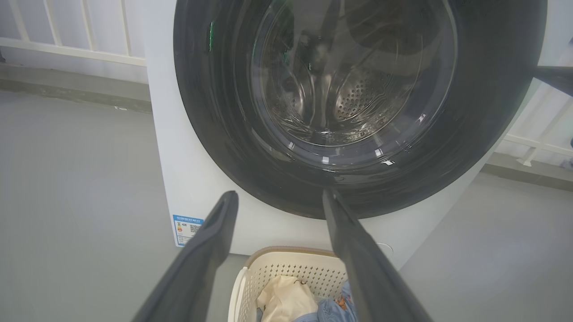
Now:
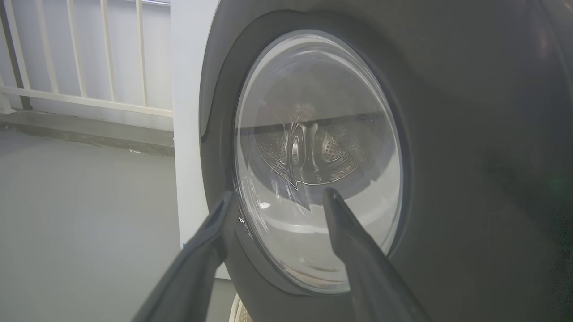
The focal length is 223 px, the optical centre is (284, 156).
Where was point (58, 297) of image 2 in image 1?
[33, 273]
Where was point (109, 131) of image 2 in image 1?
[91, 85]
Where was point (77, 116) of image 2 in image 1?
[54, 68]
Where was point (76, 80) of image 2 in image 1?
[47, 24]
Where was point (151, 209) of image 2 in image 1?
[140, 173]
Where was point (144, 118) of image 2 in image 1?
[129, 71]
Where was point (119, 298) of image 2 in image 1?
[103, 273]
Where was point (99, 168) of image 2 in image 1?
[80, 126]
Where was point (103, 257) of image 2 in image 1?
[84, 227]
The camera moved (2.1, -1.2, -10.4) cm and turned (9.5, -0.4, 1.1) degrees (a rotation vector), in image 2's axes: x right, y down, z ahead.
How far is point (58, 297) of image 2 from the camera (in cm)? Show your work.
In image 1: (33, 273)
Lens distortion: too large to triangulate
Estimated depth: about 48.8 cm
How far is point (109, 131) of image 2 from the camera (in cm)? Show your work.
In image 1: (91, 85)
Lens distortion: too large to triangulate
Estimated depth: about 125.1 cm
